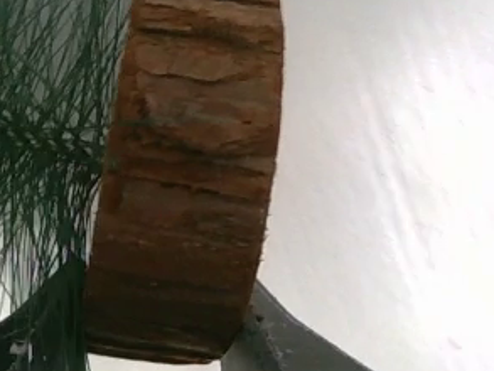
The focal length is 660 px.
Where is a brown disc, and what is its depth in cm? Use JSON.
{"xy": [196, 117], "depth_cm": 10.4}
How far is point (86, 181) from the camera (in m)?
0.16
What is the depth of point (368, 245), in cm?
18.4
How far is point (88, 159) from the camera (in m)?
0.16
